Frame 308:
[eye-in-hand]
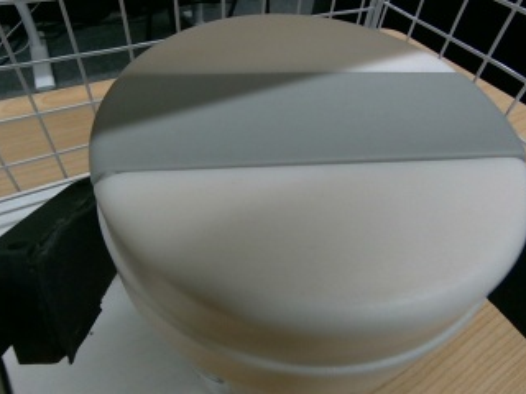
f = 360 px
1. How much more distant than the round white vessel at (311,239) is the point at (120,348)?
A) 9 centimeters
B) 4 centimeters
A
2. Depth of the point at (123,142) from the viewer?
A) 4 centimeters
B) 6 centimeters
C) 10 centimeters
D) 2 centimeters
B
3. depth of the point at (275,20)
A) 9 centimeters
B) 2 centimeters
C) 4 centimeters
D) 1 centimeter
A
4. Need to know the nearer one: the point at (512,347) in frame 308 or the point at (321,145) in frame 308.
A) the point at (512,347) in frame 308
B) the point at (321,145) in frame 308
B
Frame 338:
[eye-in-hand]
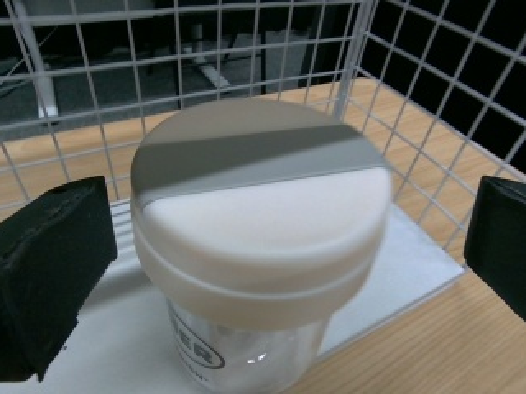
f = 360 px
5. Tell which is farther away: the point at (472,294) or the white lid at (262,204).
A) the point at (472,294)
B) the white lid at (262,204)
A
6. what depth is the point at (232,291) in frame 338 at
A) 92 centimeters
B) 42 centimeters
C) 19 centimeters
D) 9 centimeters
D
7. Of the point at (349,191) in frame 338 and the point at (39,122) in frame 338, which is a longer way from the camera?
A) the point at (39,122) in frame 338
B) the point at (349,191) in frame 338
A
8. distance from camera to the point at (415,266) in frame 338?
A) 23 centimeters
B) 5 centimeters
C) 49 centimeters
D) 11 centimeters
A
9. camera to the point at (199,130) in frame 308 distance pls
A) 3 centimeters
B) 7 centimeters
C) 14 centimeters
B
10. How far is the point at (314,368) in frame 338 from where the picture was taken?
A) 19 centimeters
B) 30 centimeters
A
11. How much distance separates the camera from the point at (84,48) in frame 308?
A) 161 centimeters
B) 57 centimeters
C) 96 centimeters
A
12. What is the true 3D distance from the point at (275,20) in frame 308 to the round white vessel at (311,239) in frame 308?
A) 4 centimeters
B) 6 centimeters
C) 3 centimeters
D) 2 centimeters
B
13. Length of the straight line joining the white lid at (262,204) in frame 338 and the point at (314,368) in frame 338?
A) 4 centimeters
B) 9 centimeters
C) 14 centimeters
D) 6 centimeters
C
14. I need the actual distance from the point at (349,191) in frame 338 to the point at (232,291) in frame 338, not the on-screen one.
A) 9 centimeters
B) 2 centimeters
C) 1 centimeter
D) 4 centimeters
D
